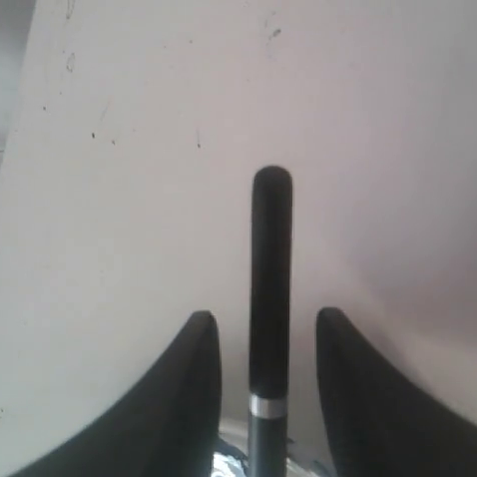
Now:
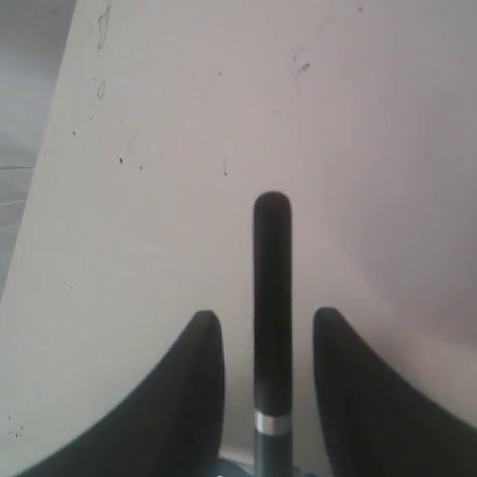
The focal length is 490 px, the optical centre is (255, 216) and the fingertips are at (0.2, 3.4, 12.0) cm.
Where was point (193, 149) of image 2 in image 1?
[167, 122]
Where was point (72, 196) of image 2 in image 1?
[44, 175]
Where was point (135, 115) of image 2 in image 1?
[106, 87]
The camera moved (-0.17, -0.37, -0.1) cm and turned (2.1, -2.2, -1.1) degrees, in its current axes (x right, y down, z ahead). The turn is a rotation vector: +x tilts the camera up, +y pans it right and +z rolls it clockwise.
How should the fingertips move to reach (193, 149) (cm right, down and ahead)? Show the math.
Same point in image 1: (167, 122)
Lens distortion: small
Corrected for the turn = (167, 122) rotated by (-2.1, 2.2, 1.1) degrees = (188, 140)
Shift in y = 140 - 149 = -9 px, too small to triangulate
Depth: about 19.1 cm
Right of the camera = (x - centre x) * depth / focal length = (193 - 255) * 19.1 / 490 = -2.4 cm
Down from the camera = (y - centre y) * depth / focal length = (149 - 216) * 19.1 / 490 = -2.6 cm
Offset = (right, down, depth) - fingertips = (-2.4, -2.6, 19.1) - (0.2, 3.4, 12.0) = (-2.6, -6.0, 7.1) cm
Between the fingers? no
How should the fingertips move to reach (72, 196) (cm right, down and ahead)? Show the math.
Same point in image 1: (44, 175)
Lens distortion: small
Corrected for the turn = (44, 175) rotated by (-2.1, 2.2, 1.1) degrees = (67, 190)
Shift in y = 190 - 196 = -6 px, too small to triangulate
Depth: about 27.6 cm
Right of the camera = (x - centre x) * depth / focal length = (72 - 255) * 27.6 / 490 = -10.3 cm
Down from the camera = (y - centre y) * depth / focal length = (196 - 216) * 27.6 / 490 = -1.1 cm
Offset = (right, down, depth) - fingertips = (-10.3, -1.1, 27.6) - (0.2, 3.4, 12.0) = (-10.5, -4.5, 15.6) cm
Between the fingers? no
